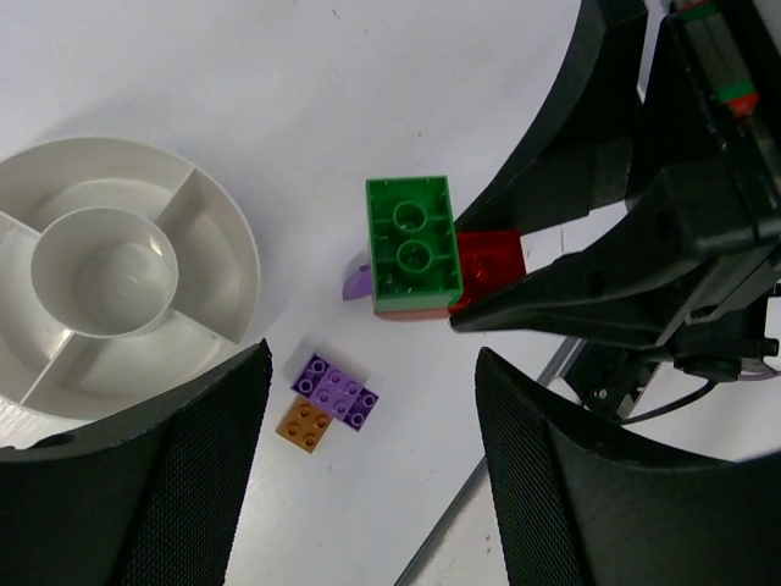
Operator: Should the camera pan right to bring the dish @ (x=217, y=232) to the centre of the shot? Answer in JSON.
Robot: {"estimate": "no"}
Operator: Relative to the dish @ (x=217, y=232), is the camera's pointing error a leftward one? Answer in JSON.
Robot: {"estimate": "no"}
